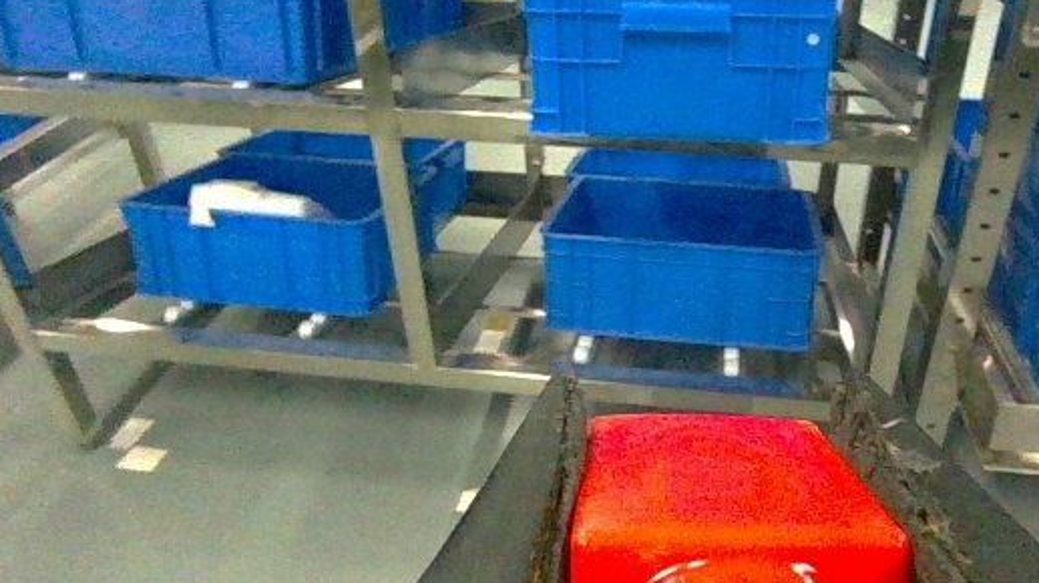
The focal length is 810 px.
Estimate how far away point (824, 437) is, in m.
0.09
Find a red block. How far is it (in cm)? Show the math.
Location: (736, 557)
Opposite edges: (573, 549), (909, 549)
Size in the image = 909 − 573 = 336 px
True size ≈ 2.9 cm
Depth = focal length × true size ÷ size in the image = 810 × 2.9 ÷ 336 = 7.0 cm
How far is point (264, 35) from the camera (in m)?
1.02
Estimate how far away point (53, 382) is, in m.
1.31
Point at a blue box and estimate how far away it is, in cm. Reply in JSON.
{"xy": [97, 5], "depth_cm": 104.0}
